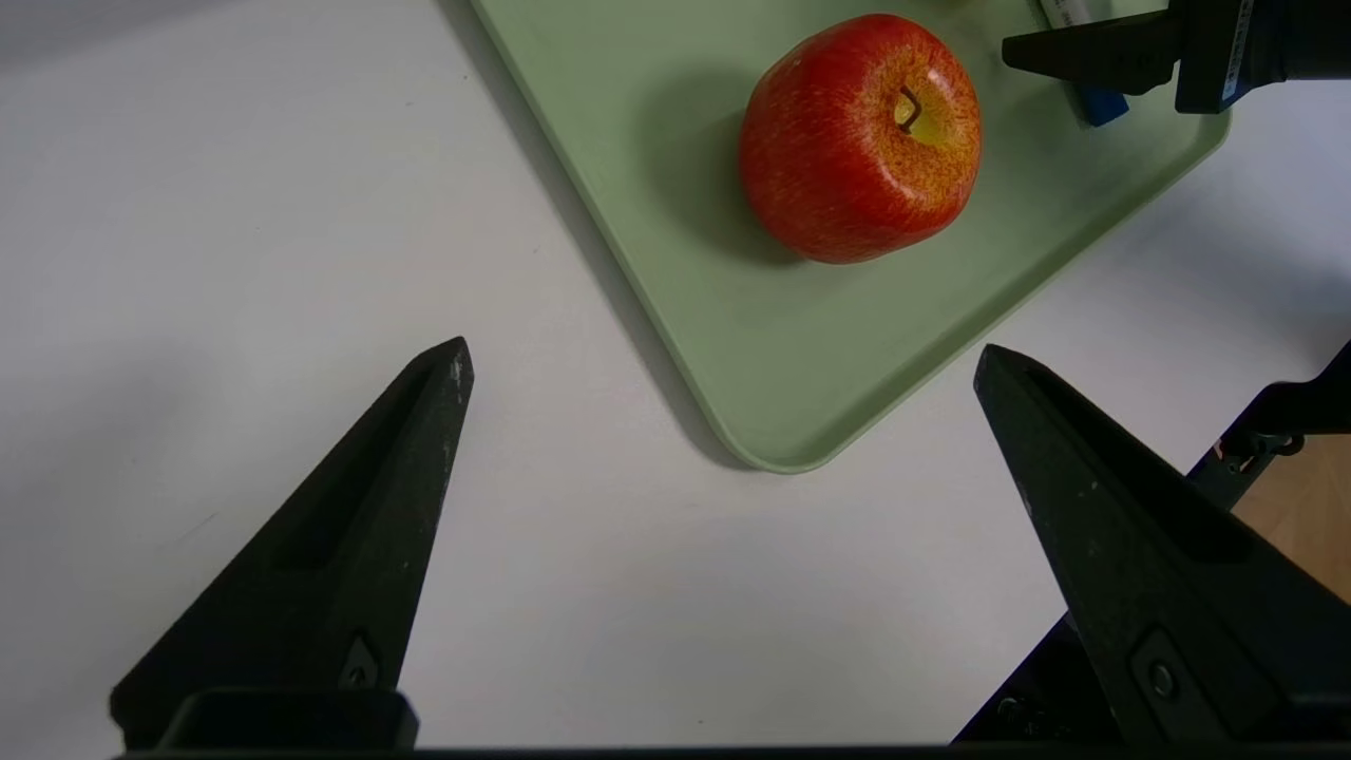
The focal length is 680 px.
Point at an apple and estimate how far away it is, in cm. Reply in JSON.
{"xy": [860, 128], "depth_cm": 20.1}
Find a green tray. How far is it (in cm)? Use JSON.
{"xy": [804, 341], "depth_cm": 26.8}
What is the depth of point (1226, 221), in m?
0.391
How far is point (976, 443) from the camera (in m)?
0.304
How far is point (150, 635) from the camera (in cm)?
18.3
